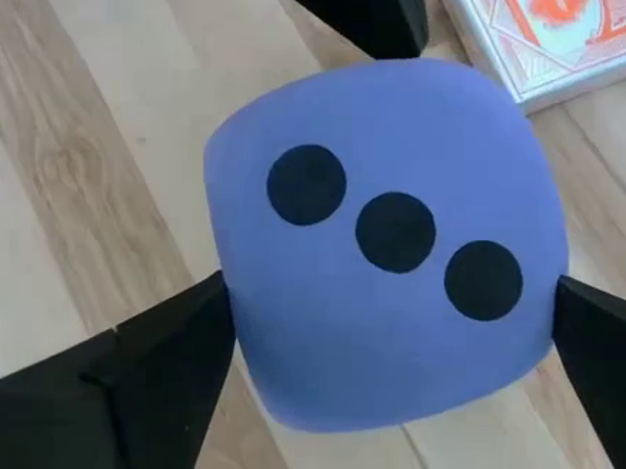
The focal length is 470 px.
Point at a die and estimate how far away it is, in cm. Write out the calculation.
Pixel: (388, 242)
Endpoints: (350, 66), (432, 412)
Size in pixels = √((432 - 350)² + (412 - 66)²) = 356 px
Actual size ≈ 7.6 cm
Distance = focal length × actual size / size in pixels = 470 × 7.6 / 356 = 10.0 cm
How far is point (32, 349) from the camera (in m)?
0.178
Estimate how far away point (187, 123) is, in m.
0.194
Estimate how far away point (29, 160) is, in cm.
19.3
